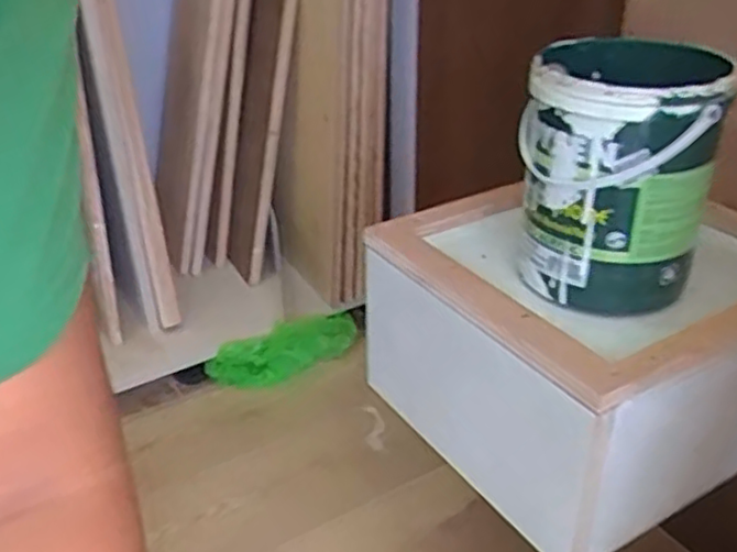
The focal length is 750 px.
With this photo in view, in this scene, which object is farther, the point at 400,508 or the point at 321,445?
the point at 321,445

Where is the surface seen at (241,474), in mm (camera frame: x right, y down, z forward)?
(-218, 341, 1289)

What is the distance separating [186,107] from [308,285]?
436 mm

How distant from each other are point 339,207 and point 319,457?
469 mm

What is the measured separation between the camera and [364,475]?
4.097ft

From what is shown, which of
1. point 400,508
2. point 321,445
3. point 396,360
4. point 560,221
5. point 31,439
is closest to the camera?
point 31,439

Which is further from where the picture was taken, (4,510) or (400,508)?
(400,508)

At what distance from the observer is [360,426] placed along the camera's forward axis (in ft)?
4.460

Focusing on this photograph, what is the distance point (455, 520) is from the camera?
1118mm

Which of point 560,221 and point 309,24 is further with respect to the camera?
point 309,24

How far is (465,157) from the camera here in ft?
4.339

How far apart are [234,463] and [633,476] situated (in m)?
0.797

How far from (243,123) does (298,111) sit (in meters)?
0.153

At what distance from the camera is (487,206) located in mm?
902

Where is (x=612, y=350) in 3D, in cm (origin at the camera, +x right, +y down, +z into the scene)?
(22.3, 6.8, 69.0)

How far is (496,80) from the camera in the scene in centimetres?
119.9

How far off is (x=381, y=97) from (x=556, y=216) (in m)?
0.756

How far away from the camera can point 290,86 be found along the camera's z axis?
1444 mm

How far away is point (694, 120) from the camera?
67.5cm

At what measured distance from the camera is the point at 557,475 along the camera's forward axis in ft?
2.101

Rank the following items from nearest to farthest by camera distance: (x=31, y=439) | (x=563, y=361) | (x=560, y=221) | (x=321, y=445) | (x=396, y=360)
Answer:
(x=31, y=439), (x=563, y=361), (x=560, y=221), (x=396, y=360), (x=321, y=445)

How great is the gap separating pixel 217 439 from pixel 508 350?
81.8cm

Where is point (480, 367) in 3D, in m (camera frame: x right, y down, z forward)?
(0.104, 0.085, 0.699)
